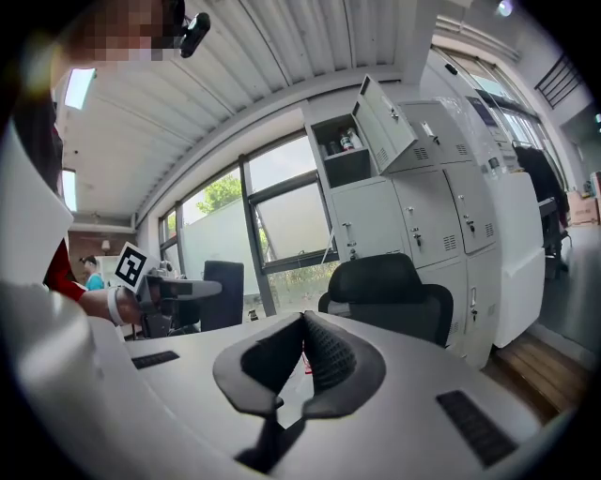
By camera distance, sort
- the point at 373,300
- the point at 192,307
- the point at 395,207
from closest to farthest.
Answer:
the point at 192,307, the point at 373,300, the point at 395,207

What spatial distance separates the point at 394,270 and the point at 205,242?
2359 millimetres

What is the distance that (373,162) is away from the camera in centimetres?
64.2

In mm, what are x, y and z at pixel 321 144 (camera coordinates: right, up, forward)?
(115, 598, 763)

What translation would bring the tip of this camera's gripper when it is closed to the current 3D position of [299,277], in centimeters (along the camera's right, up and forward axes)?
(-3.2, -33.4, 142.1)

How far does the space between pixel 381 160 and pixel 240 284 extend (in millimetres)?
726

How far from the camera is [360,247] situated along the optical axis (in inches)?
24.19

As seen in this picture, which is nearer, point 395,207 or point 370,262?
point 370,262

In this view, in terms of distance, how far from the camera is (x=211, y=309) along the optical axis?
0.20 meters

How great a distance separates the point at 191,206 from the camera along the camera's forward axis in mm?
2116

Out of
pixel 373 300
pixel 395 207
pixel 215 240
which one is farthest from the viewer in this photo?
pixel 215 240

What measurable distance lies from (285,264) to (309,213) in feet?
2.02

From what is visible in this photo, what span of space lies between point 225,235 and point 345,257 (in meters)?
1.71

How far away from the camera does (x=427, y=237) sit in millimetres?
522

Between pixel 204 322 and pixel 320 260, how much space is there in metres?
1.23

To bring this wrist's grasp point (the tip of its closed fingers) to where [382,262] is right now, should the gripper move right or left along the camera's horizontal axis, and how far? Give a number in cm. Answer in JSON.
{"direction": "right", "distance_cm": 29.6}

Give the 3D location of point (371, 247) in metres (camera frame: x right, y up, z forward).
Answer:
(0.307, -0.019, 0.599)

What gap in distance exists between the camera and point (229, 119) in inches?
52.41

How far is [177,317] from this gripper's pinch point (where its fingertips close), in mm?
215

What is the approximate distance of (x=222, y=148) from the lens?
4.849 feet

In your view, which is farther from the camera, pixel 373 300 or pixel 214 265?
pixel 373 300

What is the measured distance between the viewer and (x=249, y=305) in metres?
1.68

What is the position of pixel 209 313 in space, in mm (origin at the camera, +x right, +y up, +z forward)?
(-157, -120, 202)

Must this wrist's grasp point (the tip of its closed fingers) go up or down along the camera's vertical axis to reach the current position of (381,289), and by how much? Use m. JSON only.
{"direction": "down", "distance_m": 0.116}

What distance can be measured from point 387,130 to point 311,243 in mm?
1201

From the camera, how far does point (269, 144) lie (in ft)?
5.34

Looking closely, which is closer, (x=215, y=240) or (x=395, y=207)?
(x=395, y=207)
